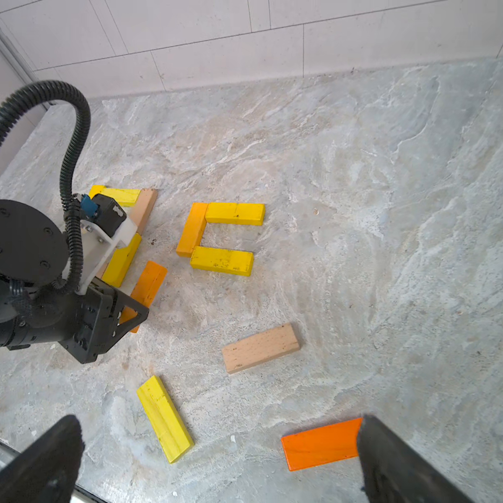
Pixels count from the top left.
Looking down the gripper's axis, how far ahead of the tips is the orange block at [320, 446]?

That'd be 114 mm.

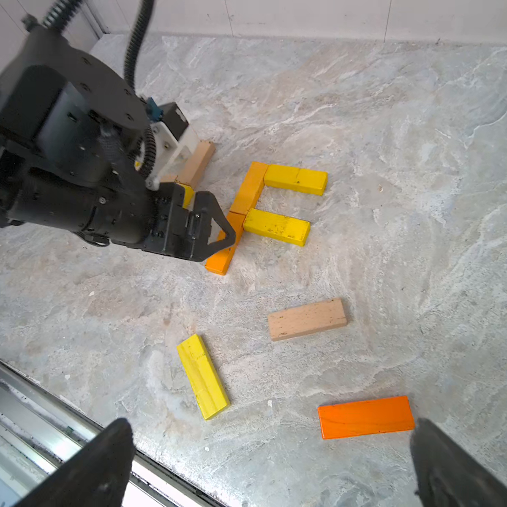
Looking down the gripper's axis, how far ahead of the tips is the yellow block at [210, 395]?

That'd be 165 mm.

